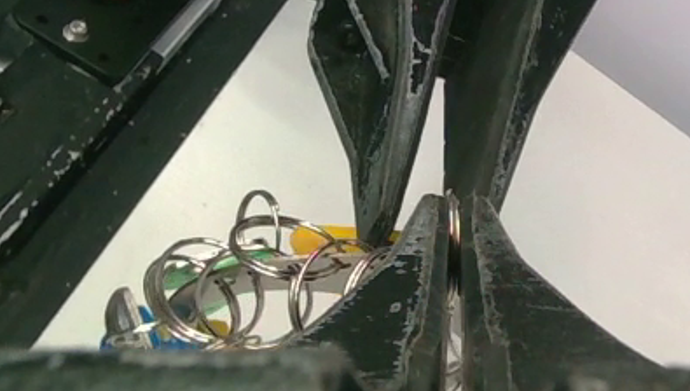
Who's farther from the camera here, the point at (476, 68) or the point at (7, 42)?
The point at (7, 42)

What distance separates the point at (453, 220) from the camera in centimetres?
12.7 centimetres

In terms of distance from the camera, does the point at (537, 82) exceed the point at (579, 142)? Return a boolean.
False

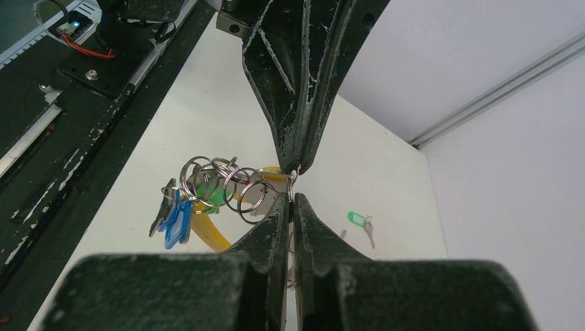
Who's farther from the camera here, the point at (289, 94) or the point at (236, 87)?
The point at (236, 87)

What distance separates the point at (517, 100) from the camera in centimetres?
72.7 centimetres

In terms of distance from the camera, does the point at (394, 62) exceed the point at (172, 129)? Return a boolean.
True

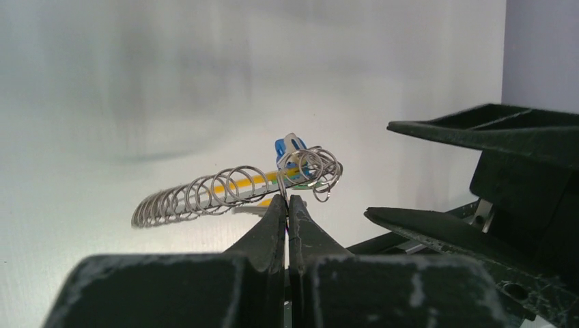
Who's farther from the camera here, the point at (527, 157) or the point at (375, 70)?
The point at (375, 70)

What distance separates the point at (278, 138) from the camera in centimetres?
33.1 centimetres

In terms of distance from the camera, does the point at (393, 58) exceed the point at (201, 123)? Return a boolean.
True

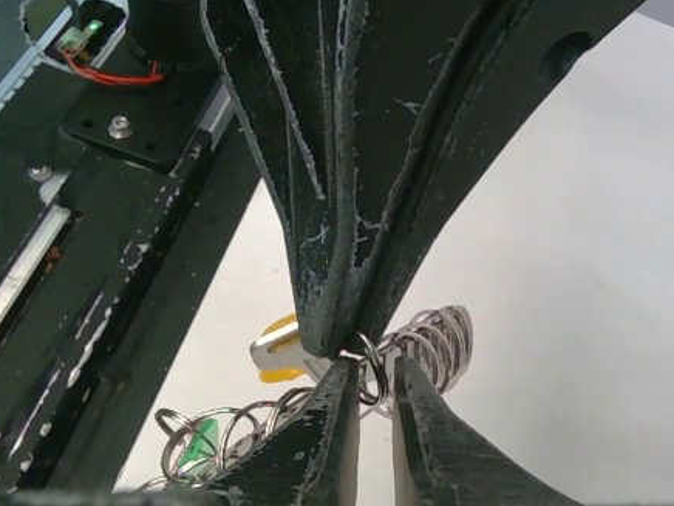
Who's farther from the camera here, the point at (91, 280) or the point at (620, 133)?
The point at (620, 133)

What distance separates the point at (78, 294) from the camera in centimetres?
36.7 centimetres

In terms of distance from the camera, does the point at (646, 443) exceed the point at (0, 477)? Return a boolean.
True

